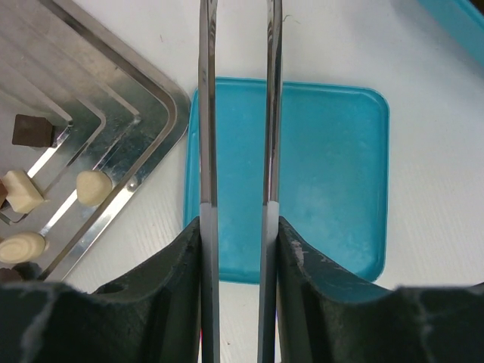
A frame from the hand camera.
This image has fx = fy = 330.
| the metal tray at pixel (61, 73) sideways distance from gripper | Left: 0.17 metres. |
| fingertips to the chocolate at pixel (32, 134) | 0.23 metres. |
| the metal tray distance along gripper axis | 0.19 metres. |
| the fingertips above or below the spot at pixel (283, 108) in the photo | Below. |
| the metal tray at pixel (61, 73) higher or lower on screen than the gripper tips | Higher. |
